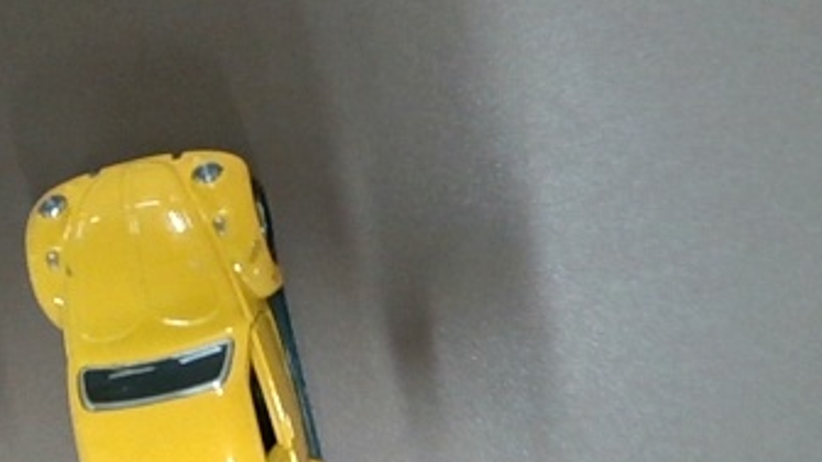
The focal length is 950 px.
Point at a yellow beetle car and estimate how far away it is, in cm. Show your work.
Location: (152, 248)
Opposite edges: (74, 429), (301, 379)
Span in the image = sqrt((301 - 74)^2 + (429 - 379)^2) = 232 px
Real span ≈ 4.3 cm
Distance = focal length * real span / span in the image = 950 * 4.3 / 232 = 17.6 cm
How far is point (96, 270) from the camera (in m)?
0.169
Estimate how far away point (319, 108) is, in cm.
19.0
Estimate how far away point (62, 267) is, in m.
0.171
